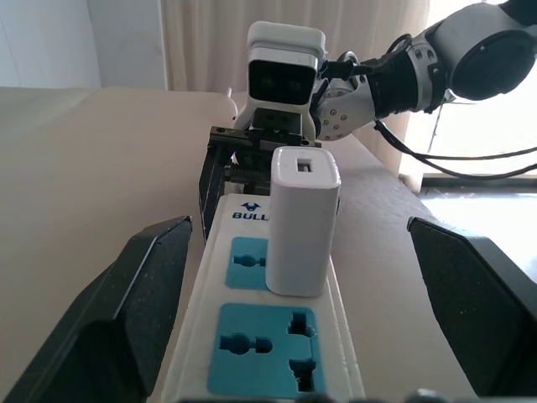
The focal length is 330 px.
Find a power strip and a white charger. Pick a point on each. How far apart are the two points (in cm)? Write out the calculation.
Power strip: pixel (243, 342), depth ≈ 9.6 cm
White charger: pixel (299, 273), depth ≈ 10.6 cm
Offset in the image plane ≈ 2.5 cm
Depth offset = 10.6 − 9.6 = 1.0 cm
Total distance = √(offset in the image plane² + depth offset²) = √(2.5² + 1.0²) = 2.7 cm
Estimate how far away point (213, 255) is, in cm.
12.9
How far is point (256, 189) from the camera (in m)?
0.265
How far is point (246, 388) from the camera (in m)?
0.083
